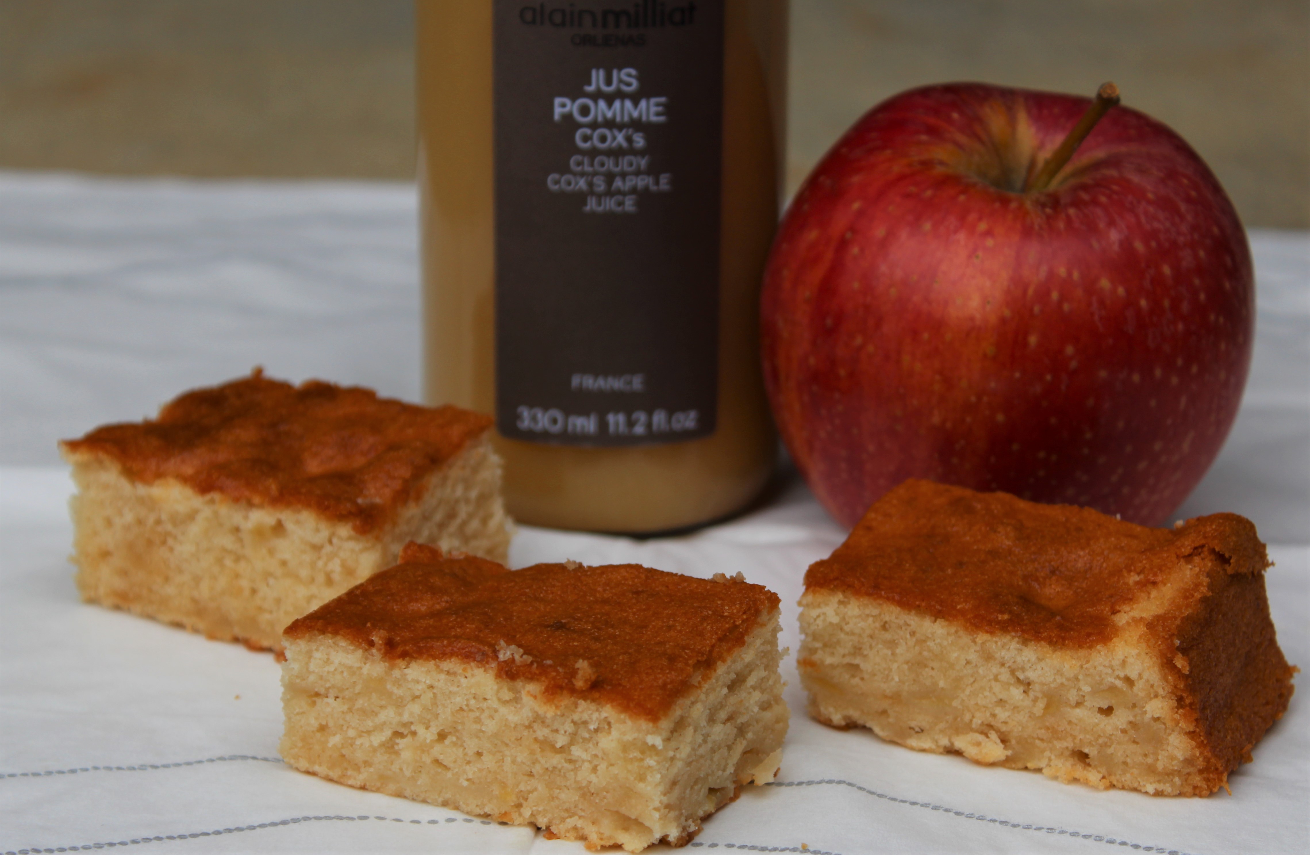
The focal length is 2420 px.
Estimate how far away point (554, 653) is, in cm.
31.3
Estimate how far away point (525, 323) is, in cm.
40.0
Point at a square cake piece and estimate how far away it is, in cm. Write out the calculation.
Pixel: (1046, 639)
Edge pixels: (802, 603), (1293, 670)
Size in pixels = √((1293 - 802)² + (670 - 603)²) = 496 px
Real size ≈ 6.8 cm
Depth = focal length × real size / size in pixels = 2420 × 6.8 / 496 = 33.2 cm
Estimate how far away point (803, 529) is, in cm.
41.8
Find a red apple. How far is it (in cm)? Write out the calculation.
Pixel: (1009, 308)
Edge pixels: (765, 300), (1252, 316)
Size in pixels = √((1252 - 765)² + (316 - 300)²) = 487 px
Real size ≈ 7.6 cm
Depth = focal length × real size / size in pixels = 2420 × 7.6 / 487 = 37.8 cm
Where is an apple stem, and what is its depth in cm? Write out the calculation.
Pixel: (1076, 136)
Edge pixels: (1032, 192), (1115, 85)
Size in pixels = √((1115 - 1032)² + (192 - 85)²) = 135 px
Real size ≈ 2.1 cm
Depth = focal length × real size / size in pixels = 2420 × 2.1 / 135 = 37.6 cm
